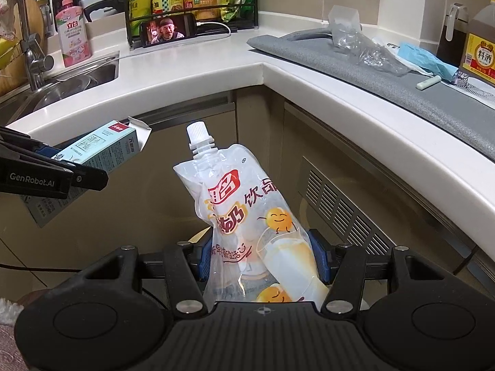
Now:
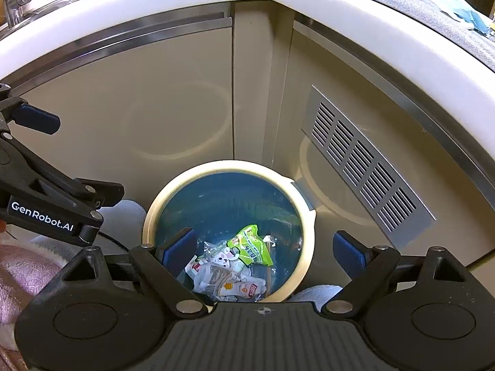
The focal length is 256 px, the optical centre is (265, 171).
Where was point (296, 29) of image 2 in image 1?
[286, 109]
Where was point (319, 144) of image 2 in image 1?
[313, 203]
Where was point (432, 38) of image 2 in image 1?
[386, 114]
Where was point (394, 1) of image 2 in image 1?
[360, 82]
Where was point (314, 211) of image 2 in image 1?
hidden
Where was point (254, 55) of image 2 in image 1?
[254, 131]
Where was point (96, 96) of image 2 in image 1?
[126, 169]
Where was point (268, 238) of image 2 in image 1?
hidden
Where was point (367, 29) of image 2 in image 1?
[336, 114]
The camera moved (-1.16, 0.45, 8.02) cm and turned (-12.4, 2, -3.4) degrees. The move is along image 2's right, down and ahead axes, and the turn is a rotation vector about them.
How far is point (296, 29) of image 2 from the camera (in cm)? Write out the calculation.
In image 1: (286, 109)
Lens distortion: too large to triangulate
Estimated depth ≈ 30.3 cm
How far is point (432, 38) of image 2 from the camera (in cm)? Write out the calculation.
In image 1: (386, 114)
Lens distortion: too large to triangulate
Estimated depth ≈ 15.8 cm
